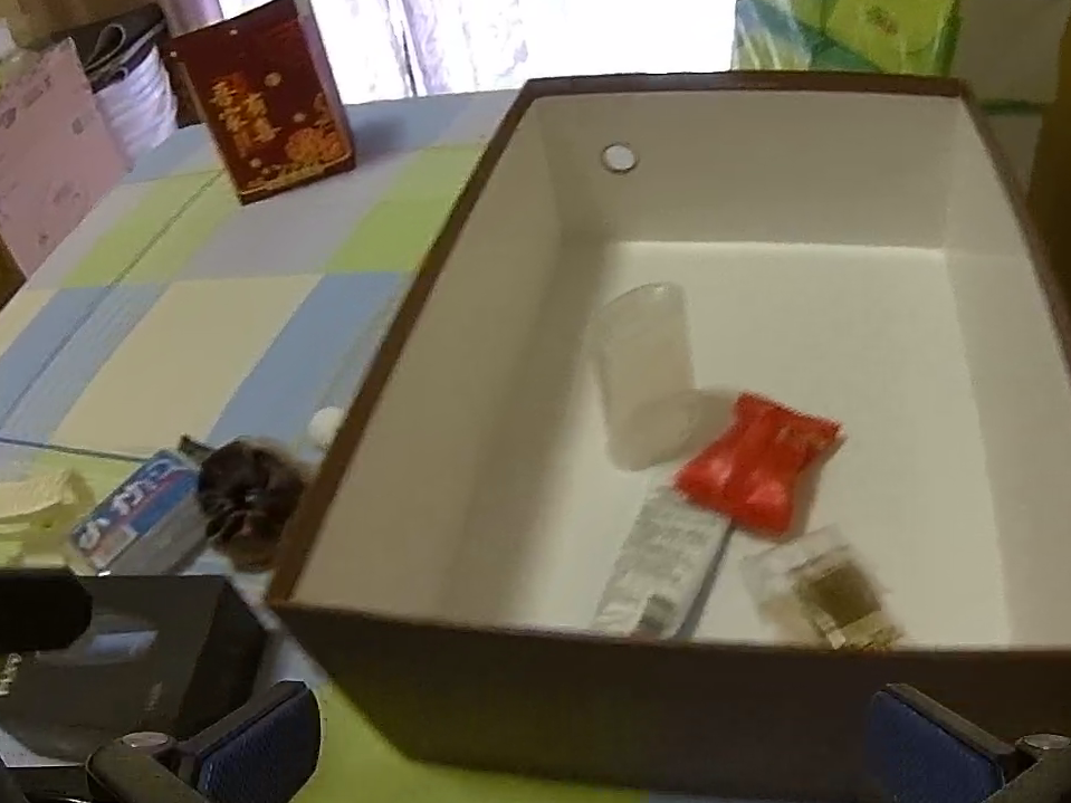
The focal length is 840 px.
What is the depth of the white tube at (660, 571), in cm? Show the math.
True span ≈ 4.0 cm
Edge pixels: (619, 554), (708, 592)
Apparent span = √((708 − 619)² + (592 − 554)²) = 97 px
Depth = focal length × true span / apparent span = 840 × 4.0 / 97 = 34.6 cm
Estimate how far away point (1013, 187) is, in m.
0.320
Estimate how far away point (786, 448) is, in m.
0.361
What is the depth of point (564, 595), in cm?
35.4
